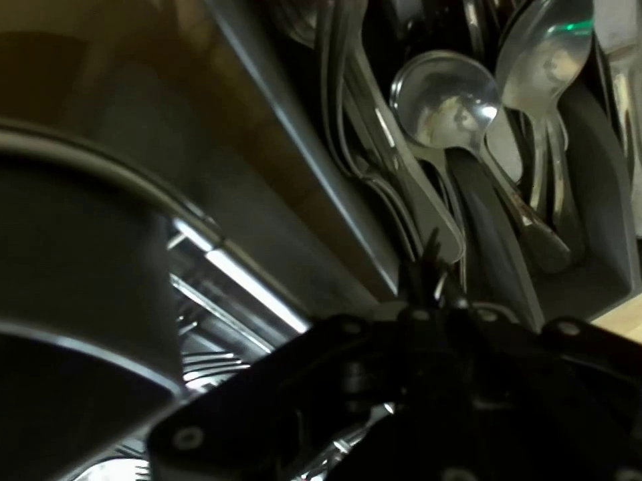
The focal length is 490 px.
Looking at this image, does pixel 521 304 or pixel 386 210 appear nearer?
pixel 386 210

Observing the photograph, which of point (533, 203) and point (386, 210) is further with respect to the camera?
point (533, 203)

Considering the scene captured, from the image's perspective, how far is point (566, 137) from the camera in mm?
246

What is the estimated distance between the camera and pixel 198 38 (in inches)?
7.67

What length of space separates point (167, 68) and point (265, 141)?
5.1cm

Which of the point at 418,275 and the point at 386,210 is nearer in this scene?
the point at 418,275

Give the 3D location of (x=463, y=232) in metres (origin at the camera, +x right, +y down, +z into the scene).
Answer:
(0.078, -0.004, 0.265)

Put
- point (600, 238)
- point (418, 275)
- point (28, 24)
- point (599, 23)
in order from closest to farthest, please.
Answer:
point (418, 275) → point (28, 24) → point (599, 23) → point (600, 238)

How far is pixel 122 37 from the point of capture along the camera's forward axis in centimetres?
18.8

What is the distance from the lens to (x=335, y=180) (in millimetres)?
201

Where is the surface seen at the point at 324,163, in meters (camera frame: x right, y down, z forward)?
(0.001, -0.031, 0.195)

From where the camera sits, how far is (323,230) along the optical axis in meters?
0.260

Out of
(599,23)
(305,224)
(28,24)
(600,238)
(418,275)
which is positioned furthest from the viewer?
(600,238)

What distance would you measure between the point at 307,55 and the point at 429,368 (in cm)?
13.8

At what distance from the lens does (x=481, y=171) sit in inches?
9.26

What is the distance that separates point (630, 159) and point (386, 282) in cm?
13.8

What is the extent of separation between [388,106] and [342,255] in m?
0.096

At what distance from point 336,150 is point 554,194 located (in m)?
0.135

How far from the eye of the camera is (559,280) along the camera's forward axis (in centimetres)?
31.4

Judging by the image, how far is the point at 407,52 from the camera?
0.191 meters

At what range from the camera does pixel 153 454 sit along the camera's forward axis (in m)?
0.080

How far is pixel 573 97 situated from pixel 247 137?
0.503ft

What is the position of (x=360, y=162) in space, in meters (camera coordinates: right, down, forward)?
(0.018, -0.035, 0.218)
